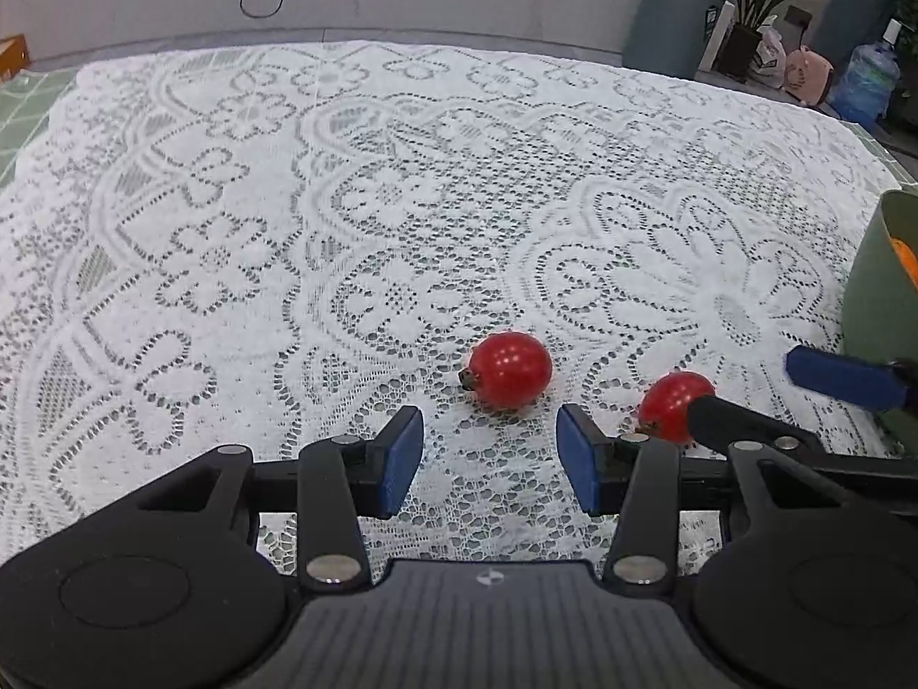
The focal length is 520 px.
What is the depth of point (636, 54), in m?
1.562
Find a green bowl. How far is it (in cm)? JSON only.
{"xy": [888, 320], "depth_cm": 21.3}
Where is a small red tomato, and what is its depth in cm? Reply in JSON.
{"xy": [507, 370], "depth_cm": 19.5}
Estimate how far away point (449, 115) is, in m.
0.357
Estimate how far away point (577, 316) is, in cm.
25.1
